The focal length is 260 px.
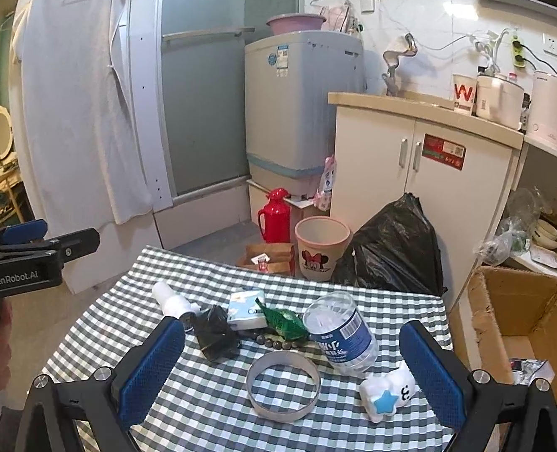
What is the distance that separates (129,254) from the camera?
1.224m

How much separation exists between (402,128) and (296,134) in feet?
1.468

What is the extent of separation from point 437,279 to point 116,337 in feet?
2.754

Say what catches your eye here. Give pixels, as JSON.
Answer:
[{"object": "metal ring", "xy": [284, 386]}]

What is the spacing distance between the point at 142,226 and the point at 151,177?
0.835 feet

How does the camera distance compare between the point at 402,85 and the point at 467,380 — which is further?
the point at 402,85

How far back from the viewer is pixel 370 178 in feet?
3.086

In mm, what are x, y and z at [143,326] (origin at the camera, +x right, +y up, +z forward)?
(-211, -149, 337)

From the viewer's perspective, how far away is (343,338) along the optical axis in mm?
240

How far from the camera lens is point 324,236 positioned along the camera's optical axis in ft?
3.781

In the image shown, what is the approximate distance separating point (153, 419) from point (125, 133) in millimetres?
1121

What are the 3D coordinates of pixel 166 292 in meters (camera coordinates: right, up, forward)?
(-0.173, -0.098, 0.360)

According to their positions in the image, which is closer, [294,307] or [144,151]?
[294,307]

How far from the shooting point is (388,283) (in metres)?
0.770

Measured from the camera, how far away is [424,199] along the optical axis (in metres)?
0.775

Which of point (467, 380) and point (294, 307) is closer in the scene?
point (467, 380)

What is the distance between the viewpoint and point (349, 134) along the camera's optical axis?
3.113 feet

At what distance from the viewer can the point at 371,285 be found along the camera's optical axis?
805 millimetres
